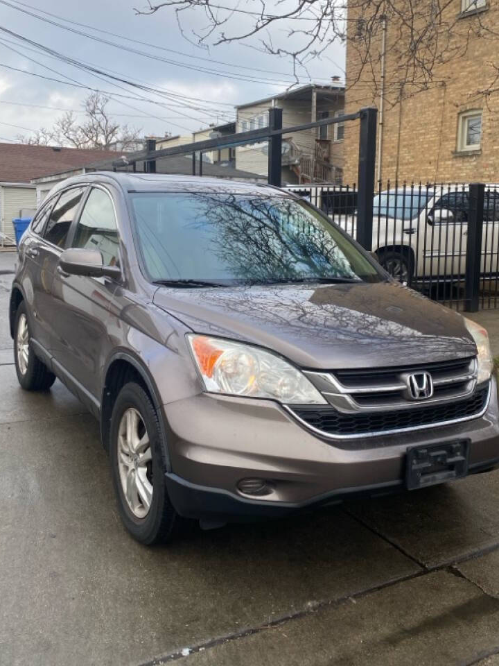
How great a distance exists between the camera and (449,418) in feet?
9.91

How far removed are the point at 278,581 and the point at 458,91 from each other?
1496 cm

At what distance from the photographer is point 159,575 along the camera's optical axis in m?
3.07

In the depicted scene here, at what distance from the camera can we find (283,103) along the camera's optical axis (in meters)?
31.2

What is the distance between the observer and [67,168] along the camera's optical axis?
3450 centimetres

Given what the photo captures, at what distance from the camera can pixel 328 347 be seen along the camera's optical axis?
9.17 ft

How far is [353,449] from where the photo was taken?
107 inches

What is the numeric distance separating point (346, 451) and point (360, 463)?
0.23ft

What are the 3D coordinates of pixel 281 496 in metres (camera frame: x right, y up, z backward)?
(0.13, -0.65, -2.69)

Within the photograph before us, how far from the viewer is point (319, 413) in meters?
2.72

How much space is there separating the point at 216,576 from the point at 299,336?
1174 mm

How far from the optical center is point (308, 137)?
3015cm

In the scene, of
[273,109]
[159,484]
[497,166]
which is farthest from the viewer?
[497,166]

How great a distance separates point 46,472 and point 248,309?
1926 millimetres

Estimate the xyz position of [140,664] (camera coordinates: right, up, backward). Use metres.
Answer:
(-0.40, -1.21, -2.52)

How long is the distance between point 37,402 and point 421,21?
13.8m

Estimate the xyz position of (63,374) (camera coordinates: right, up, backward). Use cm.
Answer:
(-124, -27, -448)

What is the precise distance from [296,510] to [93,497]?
5.16 ft

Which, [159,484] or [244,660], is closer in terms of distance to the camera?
[244,660]

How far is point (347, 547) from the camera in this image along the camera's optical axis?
3.37 m

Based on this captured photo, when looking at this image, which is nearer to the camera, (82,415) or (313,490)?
(313,490)

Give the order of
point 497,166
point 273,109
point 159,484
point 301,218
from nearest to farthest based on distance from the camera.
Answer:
1. point 159,484
2. point 301,218
3. point 273,109
4. point 497,166

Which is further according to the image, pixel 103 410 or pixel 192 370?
pixel 103 410
